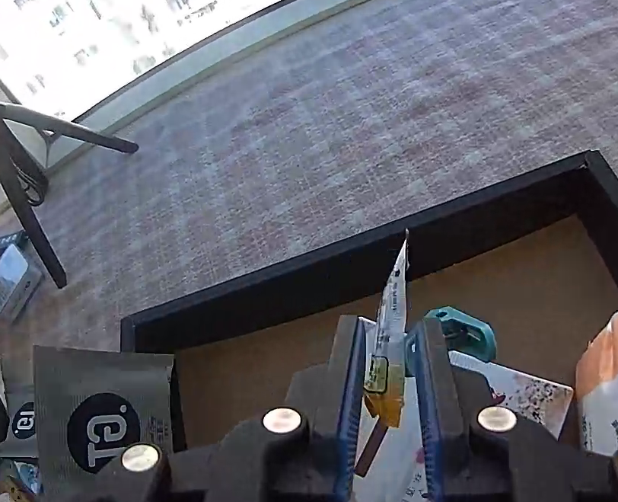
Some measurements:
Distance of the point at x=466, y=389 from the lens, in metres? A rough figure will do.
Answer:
approximately 0.09m
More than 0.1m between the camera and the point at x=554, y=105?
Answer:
yes
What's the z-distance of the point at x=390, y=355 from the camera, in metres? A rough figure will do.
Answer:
approximately 0.12m
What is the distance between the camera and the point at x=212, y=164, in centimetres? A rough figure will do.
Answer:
approximately 41cm
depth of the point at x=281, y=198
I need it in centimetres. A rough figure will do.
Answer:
approximately 37cm
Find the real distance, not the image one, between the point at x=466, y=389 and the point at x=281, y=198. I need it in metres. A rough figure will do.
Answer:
approximately 0.29m
